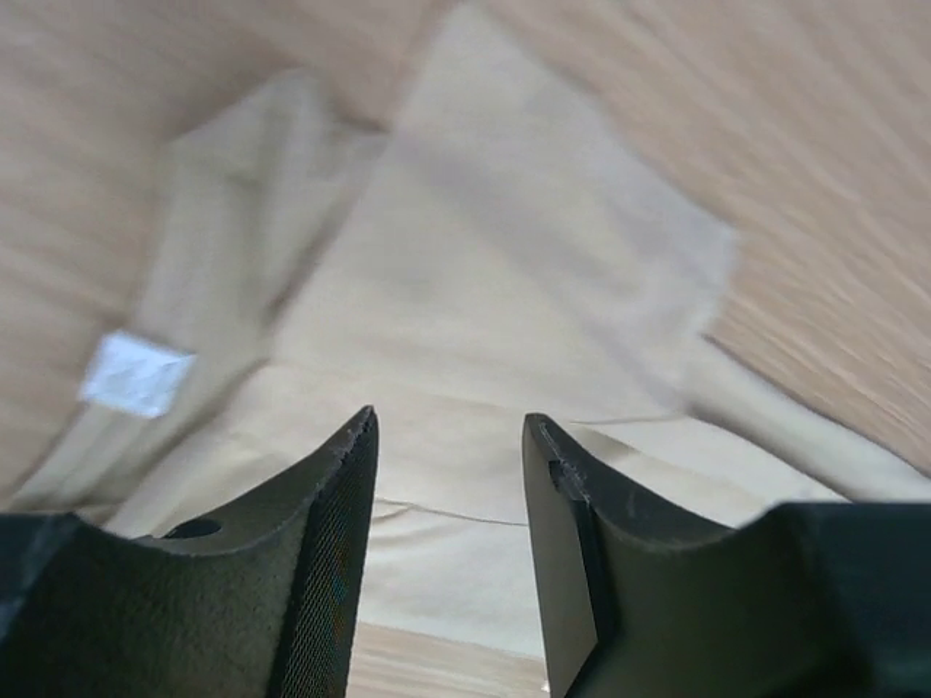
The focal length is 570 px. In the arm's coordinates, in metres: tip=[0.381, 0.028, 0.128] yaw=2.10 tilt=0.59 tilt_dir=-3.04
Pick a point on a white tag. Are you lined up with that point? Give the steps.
White tag: pixel (134, 377)
Going straight down, the gripper lands at: (388, 310)
Offset right in the picture ≈ -0.105 m
Offset up in the picture ≈ -0.021 m
Picture right, in the arm's axes = (cos(yaw), sin(yaw)) = (cos(2.10), sin(2.10)) = (-0.505, 0.863)
Picture up, in the arm's axes = (-sin(yaw), cos(yaw)) = (-0.863, -0.505)
Move = offset right * picture right + offset up * picture up = -0.105 * (-0.505, 0.863) + (-0.021) * (-0.863, -0.505) = (0.071, -0.080) m
New position = tip + move = (0.381, 0.028) + (0.071, -0.080) = (0.452, -0.052) m
Distance to move = sqrt(0.071^2 + (-0.080)^2) = 0.107 m
Lined up (within 0.02 m)? 0.107 >= 0.02, so no
